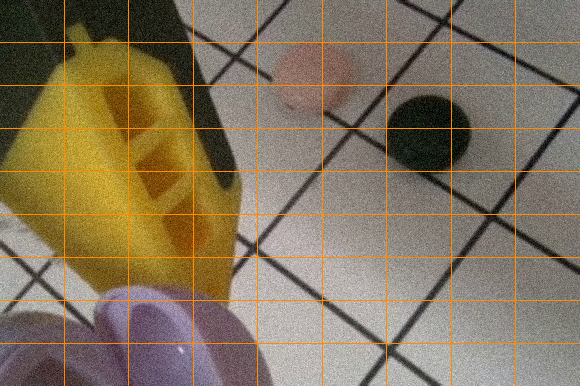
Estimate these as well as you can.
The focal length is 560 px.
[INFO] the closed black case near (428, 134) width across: 5 cm
